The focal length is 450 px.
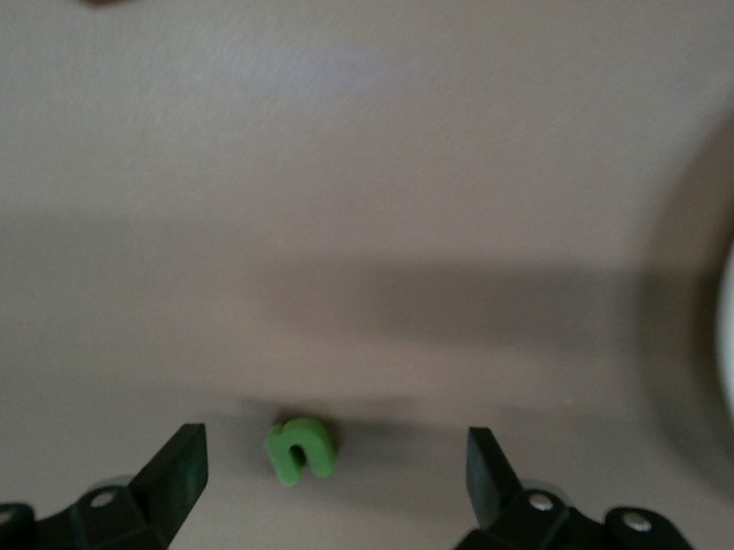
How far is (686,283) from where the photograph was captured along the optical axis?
0.161 meters

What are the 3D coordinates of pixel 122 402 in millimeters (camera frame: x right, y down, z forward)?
(-103, 52, 183)

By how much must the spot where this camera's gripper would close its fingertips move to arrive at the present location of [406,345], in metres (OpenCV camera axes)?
(0.025, -0.033, 0.009)

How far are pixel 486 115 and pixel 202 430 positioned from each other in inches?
5.70

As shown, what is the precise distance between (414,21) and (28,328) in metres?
0.189

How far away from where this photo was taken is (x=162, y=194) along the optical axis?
0.540 feet

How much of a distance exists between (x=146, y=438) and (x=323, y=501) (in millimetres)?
80

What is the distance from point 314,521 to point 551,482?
101 millimetres

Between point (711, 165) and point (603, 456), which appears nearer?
point (711, 165)

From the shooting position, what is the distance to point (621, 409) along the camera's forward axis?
17.3cm

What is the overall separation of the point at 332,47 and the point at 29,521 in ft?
0.523

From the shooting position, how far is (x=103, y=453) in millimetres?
188

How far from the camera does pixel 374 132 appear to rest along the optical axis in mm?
157

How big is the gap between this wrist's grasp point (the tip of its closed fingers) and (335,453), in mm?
24

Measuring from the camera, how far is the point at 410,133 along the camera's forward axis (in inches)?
6.17

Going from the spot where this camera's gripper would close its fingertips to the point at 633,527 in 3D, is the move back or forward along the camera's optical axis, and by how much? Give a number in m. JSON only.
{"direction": "back", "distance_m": 0.070}

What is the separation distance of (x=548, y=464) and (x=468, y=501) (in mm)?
36

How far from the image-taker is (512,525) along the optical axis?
97 mm

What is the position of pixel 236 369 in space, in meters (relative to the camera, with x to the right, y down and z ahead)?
(-0.053, 0.037, 0.177)

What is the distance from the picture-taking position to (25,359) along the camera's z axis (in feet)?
0.591

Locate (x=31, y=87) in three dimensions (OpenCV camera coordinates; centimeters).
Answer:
(-12.2, -6.8, 15.9)

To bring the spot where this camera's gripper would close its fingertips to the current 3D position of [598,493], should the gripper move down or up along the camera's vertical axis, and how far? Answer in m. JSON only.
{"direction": "down", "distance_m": 0.029}

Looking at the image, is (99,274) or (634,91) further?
(99,274)

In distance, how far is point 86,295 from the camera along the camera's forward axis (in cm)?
17.4
